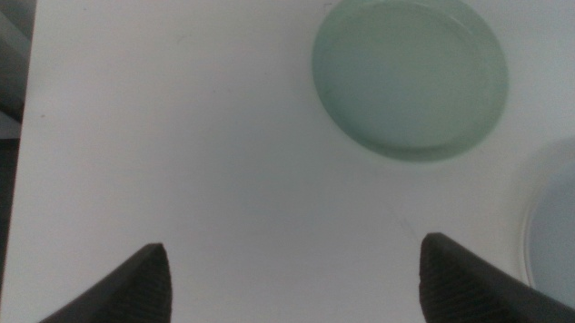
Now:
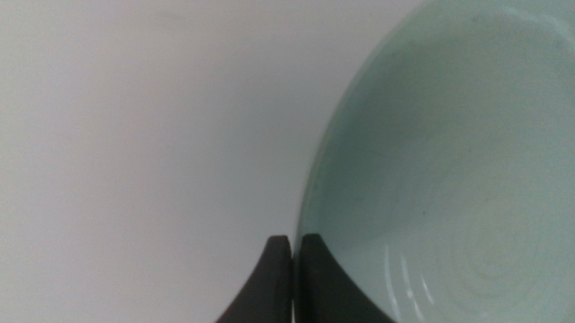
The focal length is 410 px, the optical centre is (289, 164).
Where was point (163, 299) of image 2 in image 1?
[332, 193]
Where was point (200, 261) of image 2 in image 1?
[358, 173]
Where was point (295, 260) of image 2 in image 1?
on the gripper
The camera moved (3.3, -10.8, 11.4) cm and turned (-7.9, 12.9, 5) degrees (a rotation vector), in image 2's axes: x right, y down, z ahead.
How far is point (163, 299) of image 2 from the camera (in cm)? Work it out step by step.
Match in image 1: (332, 193)
Lens distortion: small
With the camera's turn undone = (332, 193) rotated by (7.9, -12.9, -5) degrees = (239, 136)
Parallax in y = 136 - 299 = -163 px
Pixels from centre = 136 - 164 = -28 px
Depth = (focal length · move down - pixels from centre · move ahead) / parallax = (410 · (-10.8) - (-28) · 11.4) / (-163) = (-4428 - (-319.2)) / (-163) = -4108.8 / (-163) = 25.2 cm
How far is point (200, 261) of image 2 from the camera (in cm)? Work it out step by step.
Match in image 1: (358, 173)
Lens distortion: small
With the camera's turn undone = (358, 173) rotated by (7.9, -12.9, -5) degrees = (263, 114)
Parallax in y = 114 - 261 = -147 px
Pixels from centre = 114 - 164 = -50 px
Depth = (focal length · move down - pixels from centre · move ahead) / parallax = (410 · (-10.8) - (-50) · 11.4) / (-147) = (-4428 - (-570)) / (-147) = -3858 / (-147) = 26.2 cm
